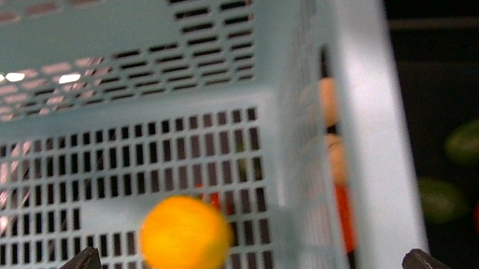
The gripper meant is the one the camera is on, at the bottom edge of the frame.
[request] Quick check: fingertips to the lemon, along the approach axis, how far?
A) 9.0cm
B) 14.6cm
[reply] B) 14.6cm
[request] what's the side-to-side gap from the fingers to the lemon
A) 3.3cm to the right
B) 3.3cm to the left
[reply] B) 3.3cm to the left
